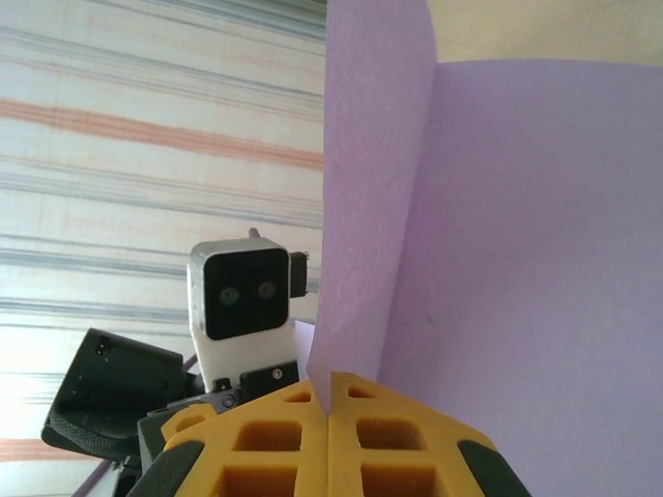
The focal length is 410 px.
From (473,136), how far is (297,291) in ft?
0.402

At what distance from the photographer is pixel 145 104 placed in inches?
25.75

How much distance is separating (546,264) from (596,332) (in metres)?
0.043

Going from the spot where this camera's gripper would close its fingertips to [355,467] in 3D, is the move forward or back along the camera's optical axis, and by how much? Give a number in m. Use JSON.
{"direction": "back", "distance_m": 0.037}

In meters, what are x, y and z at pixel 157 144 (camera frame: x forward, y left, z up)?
(0.661, 0.278, 0.165)

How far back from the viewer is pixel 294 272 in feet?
0.660

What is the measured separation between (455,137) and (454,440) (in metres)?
0.179

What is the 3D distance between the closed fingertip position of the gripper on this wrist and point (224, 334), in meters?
0.100

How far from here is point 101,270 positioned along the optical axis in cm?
64.9

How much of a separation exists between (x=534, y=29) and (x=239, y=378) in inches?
14.30

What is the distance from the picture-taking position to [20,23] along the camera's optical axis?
23.78 inches

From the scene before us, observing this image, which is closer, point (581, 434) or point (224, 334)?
point (224, 334)

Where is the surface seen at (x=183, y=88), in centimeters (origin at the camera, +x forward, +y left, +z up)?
(66.7, 23.9, 25.9)

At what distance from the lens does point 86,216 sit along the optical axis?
639 mm

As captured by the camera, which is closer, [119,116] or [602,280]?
[602,280]

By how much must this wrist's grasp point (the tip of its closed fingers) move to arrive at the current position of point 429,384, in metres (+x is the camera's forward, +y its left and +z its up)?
(0.098, -0.047, -0.032)

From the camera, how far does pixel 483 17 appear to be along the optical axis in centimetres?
42.3

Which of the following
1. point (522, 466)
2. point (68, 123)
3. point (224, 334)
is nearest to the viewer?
point (224, 334)

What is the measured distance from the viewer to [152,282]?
0.668 meters

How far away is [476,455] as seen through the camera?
0.196 feet

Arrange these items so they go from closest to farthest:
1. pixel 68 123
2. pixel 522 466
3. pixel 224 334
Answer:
pixel 224 334 → pixel 522 466 → pixel 68 123

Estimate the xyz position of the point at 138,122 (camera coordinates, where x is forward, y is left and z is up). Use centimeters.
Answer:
(65.3, 30.7, 19.9)

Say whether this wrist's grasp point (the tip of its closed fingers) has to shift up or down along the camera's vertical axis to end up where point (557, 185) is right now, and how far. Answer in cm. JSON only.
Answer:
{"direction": "up", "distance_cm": 6.6}

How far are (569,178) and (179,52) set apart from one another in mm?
645

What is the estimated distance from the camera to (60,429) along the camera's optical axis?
213 mm

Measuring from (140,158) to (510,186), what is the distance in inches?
23.90
